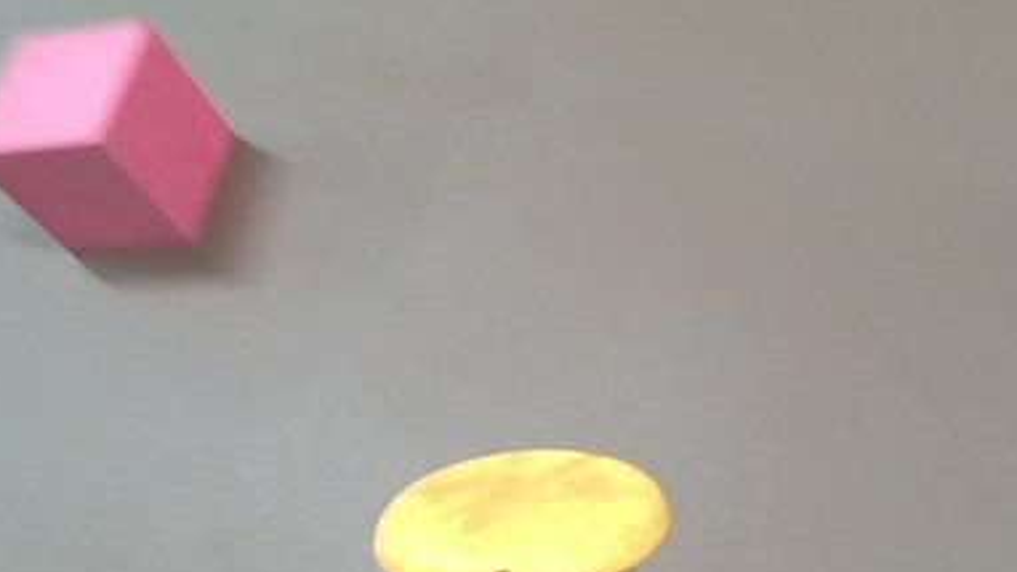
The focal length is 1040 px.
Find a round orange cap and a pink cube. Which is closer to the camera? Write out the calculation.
Round orange cap: pixel (520, 528), depth: about 12.8 cm
Pink cube: pixel (99, 139), depth: about 35.4 cm
Depths: 12.8 < 35.4
Answer: round orange cap
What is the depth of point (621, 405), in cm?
32.6
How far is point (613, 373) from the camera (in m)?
0.332
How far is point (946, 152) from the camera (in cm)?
34.4
